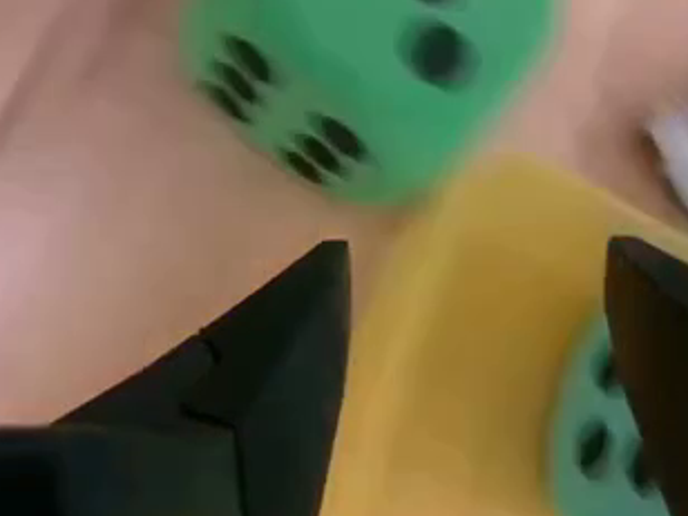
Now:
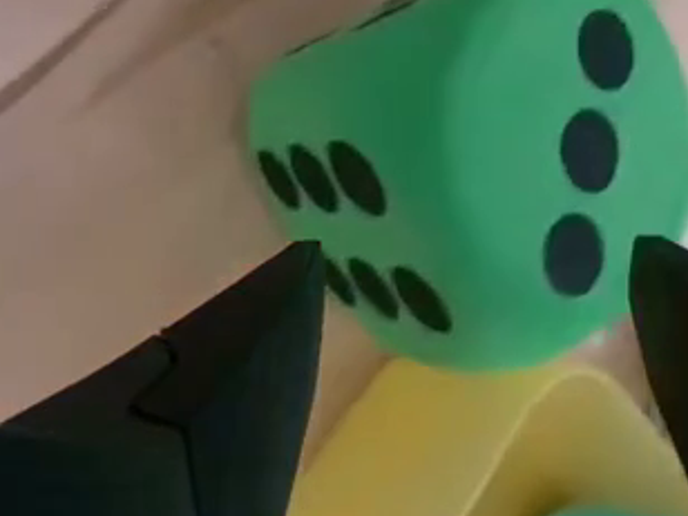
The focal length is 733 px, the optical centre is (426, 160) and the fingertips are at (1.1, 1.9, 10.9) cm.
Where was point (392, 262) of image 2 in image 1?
[312, 117]
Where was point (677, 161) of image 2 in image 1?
out of view
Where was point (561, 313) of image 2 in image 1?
[456, 107]
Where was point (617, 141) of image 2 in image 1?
out of view
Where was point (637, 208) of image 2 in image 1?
[498, 13]
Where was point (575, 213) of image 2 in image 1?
[434, 26]
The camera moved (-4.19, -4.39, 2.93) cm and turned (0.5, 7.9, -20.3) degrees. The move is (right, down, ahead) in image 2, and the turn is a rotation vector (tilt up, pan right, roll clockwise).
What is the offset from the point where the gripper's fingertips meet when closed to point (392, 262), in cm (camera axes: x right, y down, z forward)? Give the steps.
In image 1: (312, 117)
Lens distortion: small
With the camera's turn undone = (312, 117) rotated by (-0.5, -7.9, 20.3) degrees = (230, 66)
Shift in y = 66 - 262 = -196 px
Pixels from centre = 66 - 160 = -94 px
Depth = (focal length × move down - pixels from centre × move ahead) / shift = (733 × (-4.39) - (-94) × 2.93) / (-196) = (-3217.87 - (-275.42)) / (-196) = -2942.45 / (-196) = 15.0 cm
Right of the camera = (x - centre x) × depth / focal length = (392 - 426) × 15.0 / 733 = -0.7 cm
Down from the camera = (y - centre y) × depth / focal length = (262 - 160) × 15.0 / 733 = 2.1 cm
Offset = (right, down, depth) - fingertips = (-0.7, 2.1, 15.0) - (1.1, 1.9, 10.9) = (-1.8, 0.2, 4.1) cm
Between the fingers? no
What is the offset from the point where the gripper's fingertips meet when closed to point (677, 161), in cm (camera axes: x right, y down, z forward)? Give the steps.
In image 1: out of view, so can't triangulate
Depth by eye ≈ 16.9 cm
Right of the camera = (x - centre x) × depth / focal length = (677 - 426) × 16.9 / 733 = 5.8 cm
Down from the camera = (y - centre y) × depth / focal length = (161 - 160) × 16.9 / 733 = 0.0 cm
Offset = (right, down, depth) - fingertips = (5.8, 0.0, 16.9) - (1.1, 1.9, 10.9) = (4.7, -1.9, 6.0) cm
Between the fingers? no
